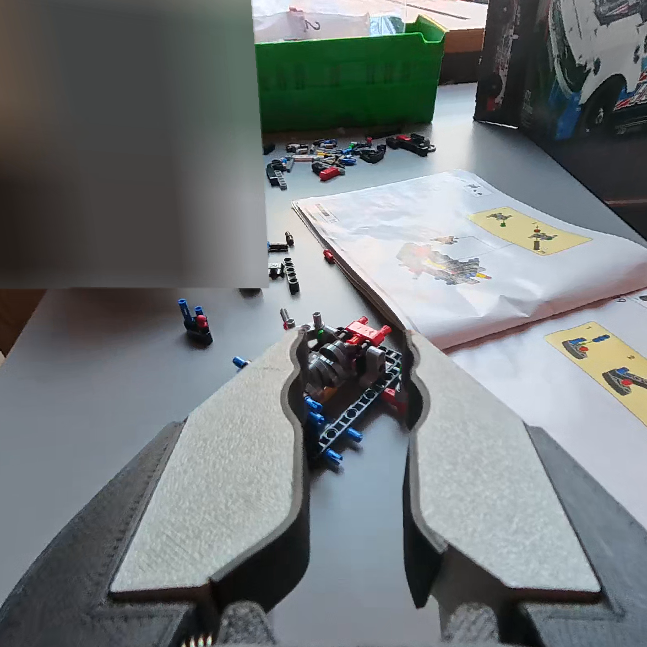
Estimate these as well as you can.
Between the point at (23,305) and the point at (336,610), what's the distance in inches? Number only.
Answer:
44.7
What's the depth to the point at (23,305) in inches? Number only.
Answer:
41.9
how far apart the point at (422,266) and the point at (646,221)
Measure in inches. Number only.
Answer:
7.7
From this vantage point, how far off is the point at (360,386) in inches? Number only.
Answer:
9.8
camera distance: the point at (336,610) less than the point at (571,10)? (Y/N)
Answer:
Y
